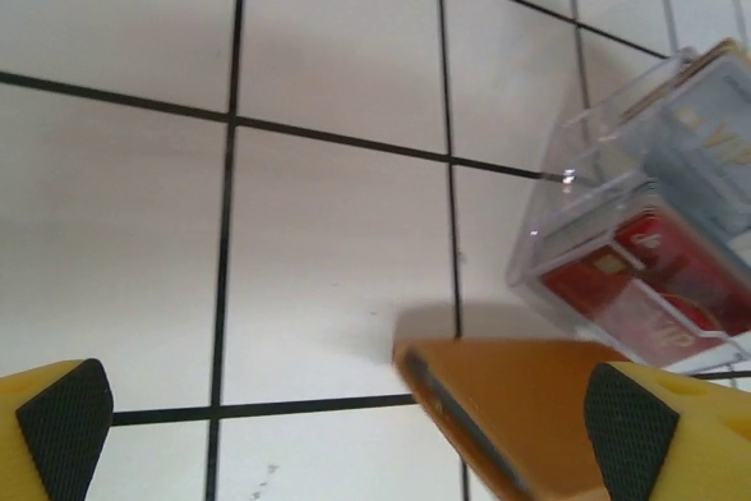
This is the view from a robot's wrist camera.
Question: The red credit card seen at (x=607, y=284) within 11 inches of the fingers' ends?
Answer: Yes.

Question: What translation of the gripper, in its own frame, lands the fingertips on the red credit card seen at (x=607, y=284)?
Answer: 4.5 inches right / 2.2 inches down / 4.3 inches forward.

